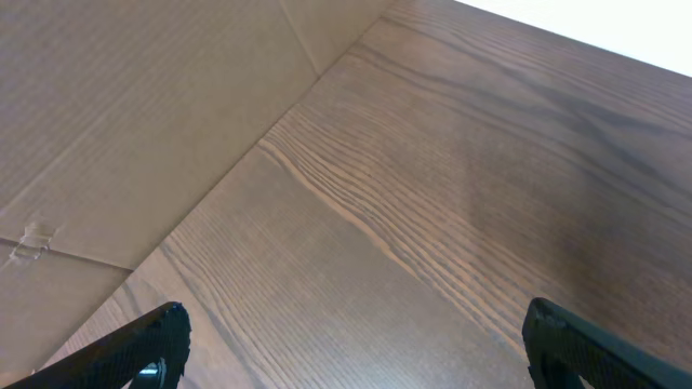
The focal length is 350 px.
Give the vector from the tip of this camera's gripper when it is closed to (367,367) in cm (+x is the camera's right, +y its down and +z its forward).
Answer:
(1.9, 13.5, 24.5)

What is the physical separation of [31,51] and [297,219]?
284 millimetres

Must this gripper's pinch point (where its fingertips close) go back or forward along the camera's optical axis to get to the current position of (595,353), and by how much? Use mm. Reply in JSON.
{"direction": "back", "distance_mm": 26}

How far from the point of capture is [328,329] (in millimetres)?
365

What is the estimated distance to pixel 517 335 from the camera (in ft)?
1.040

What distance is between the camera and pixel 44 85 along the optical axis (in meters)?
0.296

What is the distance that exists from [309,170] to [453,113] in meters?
0.193

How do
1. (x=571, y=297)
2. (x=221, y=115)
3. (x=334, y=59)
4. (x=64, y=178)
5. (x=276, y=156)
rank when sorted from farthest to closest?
(x=334, y=59) > (x=276, y=156) > (x=221, y=115) > (x=64, y=178) > (x=571, y=297)

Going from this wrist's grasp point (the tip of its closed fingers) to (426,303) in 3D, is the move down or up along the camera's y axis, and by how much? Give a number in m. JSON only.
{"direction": "down", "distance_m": 0.074}

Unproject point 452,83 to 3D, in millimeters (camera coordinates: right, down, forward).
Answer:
(134, -143, 450)

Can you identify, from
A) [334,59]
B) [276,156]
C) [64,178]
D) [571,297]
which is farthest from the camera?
[334,59]

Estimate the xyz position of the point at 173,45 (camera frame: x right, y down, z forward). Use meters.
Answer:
(-0.177, -0.151, 0.353)

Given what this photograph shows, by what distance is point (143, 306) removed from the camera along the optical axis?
439 mm

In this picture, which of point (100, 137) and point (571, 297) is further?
point (100, 137)

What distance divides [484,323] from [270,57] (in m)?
0.386

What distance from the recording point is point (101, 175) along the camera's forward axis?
1.220ft

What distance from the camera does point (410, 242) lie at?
37.9cm

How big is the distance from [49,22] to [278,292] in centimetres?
31.8

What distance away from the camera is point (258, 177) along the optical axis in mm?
472

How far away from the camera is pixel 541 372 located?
0.089m

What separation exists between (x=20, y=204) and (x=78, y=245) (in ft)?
0.269

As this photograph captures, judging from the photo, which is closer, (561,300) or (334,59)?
(561,300)

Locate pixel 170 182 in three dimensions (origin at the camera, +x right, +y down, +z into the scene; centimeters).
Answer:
(-22.3, -1.6, 43.7)

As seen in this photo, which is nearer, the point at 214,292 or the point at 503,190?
the point at 503,190

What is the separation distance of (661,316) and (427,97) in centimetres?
32.1

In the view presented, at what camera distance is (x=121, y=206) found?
0.408 metres

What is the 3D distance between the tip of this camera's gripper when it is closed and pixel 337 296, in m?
0.292
